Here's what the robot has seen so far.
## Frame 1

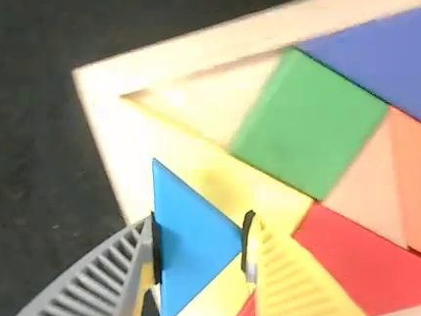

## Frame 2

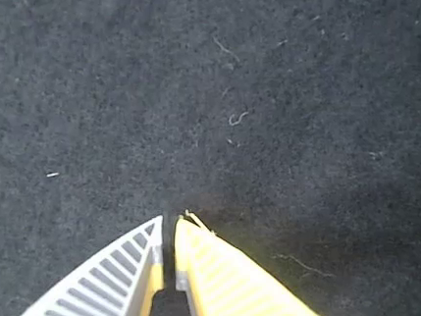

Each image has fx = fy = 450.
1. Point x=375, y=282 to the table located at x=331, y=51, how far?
68 mm.
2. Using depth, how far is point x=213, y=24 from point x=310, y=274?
76 mm.
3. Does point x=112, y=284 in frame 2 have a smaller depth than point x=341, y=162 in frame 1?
Yes.
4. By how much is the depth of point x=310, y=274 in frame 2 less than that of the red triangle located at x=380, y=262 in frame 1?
22 mm.
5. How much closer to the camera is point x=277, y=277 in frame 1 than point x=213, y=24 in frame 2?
21 mm.
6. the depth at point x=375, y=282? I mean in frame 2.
133 mm.
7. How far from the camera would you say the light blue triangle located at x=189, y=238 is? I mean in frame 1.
123 mm.
